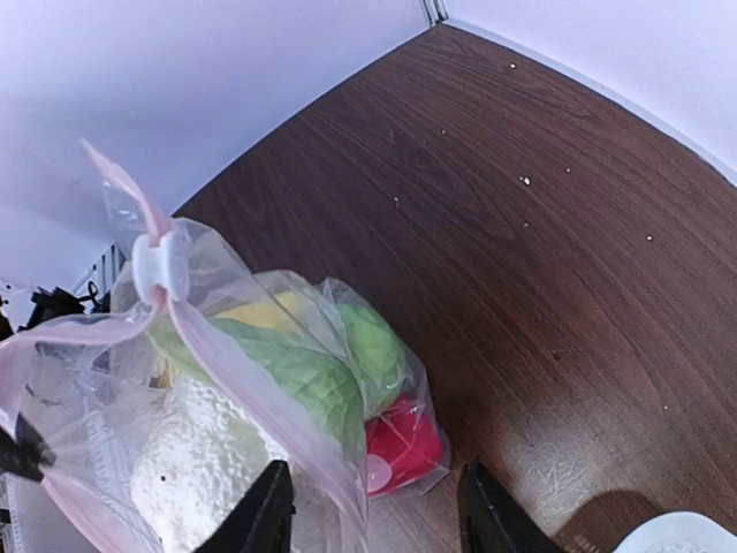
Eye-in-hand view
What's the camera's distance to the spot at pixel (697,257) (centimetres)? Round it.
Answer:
approx. 27 cm
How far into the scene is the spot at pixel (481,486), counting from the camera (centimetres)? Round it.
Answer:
approx. 7 cm
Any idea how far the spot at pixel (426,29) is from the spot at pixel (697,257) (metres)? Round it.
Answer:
approx. 0.59 m
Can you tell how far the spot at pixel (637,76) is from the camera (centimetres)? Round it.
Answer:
approx. 35 cm
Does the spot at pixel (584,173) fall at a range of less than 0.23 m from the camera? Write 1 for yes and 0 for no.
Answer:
0
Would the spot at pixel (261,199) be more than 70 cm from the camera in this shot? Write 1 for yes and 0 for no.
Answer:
0
